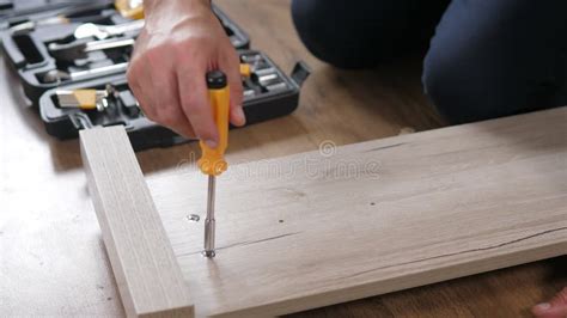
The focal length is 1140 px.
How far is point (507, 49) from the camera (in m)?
1.456
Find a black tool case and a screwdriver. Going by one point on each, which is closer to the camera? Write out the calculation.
Black tool case: at (162, 136), depth ≈ 149.3 cm
Screwdriver: at (214, 154), depth ≈ 114.3 cm
Compare the depths: 114.3 < 149.3
Answer: screwdriver
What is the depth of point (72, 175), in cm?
146.3
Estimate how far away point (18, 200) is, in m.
1.418
